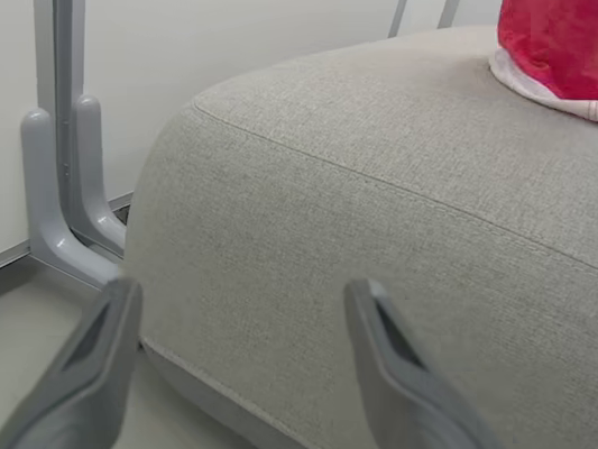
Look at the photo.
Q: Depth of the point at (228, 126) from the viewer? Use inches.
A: 16.2 in
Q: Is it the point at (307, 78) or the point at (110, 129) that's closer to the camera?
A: The point at (307, 78)
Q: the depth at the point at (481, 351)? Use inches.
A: 12.9 in
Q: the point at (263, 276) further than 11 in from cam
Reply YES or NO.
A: YES
